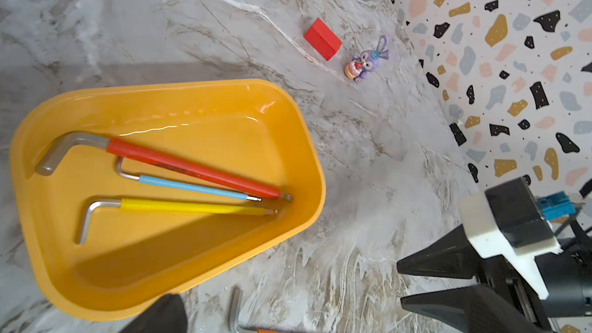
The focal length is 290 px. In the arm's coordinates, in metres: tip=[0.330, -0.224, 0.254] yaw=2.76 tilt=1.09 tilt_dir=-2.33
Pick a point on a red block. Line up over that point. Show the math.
Red block: pixel (321, 37)
Where the gripper would land: (173, 308)
Offset right in the picture ≈ 0.130 m
Offset up in the picture ≈ 0.363 m
Picture right, in the arm's axes = (cos(yaw), sin(yaw)) = (cos(2.76), sin(2.76)) = (-0.928, 0.372)
Picture up, in the arm's axes = (-sin(yaw), cos(yaw)) = (-0.372, -0.928)
Move = offset right × picture right + offset up × picture up = 0.130 × (-0.928, 0.372) + 0.363 × (-0.372, -0.928) = (-0.256, -0.289) m
Goal = tip + move = (0.330, -0.224) + (-0.256, -0.289) = (0.074, -0.513) m
Length of the move = √((-0.256)² + (-0.289)²) = 0.386 m
Lined up before the move (within 0.02 m)? 0.386 ≥ 0.02, so no
